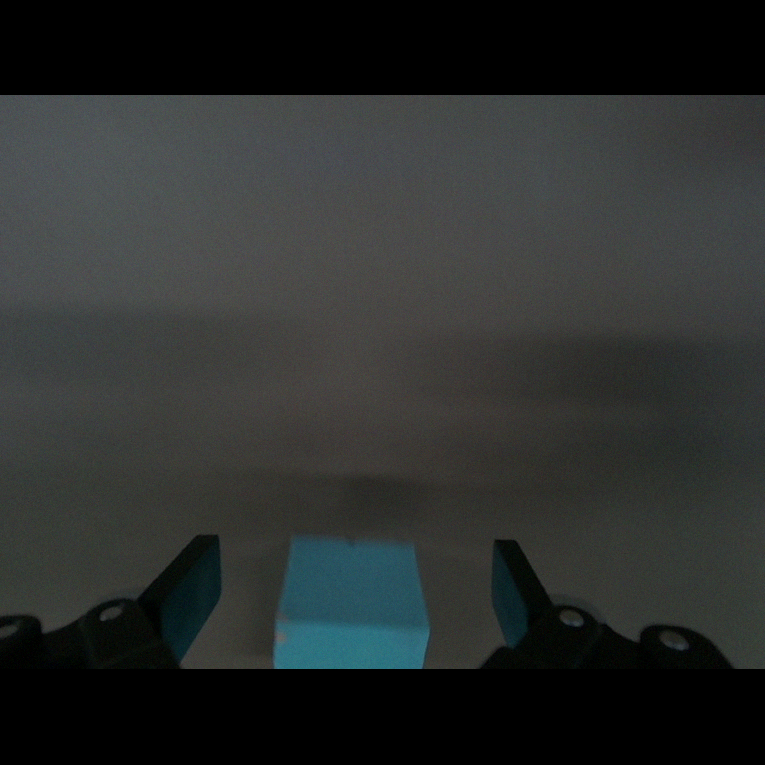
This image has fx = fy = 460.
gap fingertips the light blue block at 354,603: 0.017 m
